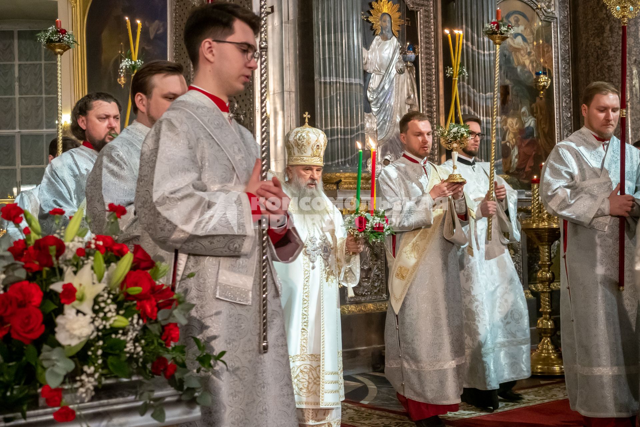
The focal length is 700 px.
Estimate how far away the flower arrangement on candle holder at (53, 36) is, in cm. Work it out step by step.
Edges: (36, 36), (76, 41)
Physical size ≈ 26.3 cm
Size in the image = √((76 - 36)² + (41 - 36)²) = 40 px
Depth = focal length · physical size / size in the image = 700 · 26.3 / 40 = 460.2 cm
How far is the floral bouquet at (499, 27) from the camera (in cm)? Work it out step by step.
Edges: (483, 28), (513, 30)
Physical size ≈ 20.1 cm
Size in the image = √((513 - 483)² + (30 - 28)²) = 30 px
Depth = focal length · physical size / size in the image = 700 · 20.1 / 30 = 469.0 cm
